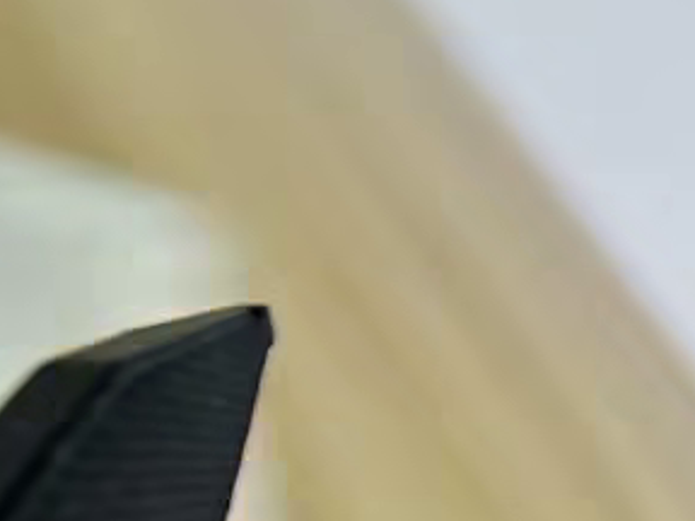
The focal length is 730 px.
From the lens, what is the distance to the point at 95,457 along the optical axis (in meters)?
0.066

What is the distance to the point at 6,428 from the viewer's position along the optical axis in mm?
66

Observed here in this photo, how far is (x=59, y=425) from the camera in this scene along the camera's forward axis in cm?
6.5

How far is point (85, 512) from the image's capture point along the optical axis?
65mm

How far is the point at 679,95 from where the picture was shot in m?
0.564

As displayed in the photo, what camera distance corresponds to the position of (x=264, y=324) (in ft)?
0.344
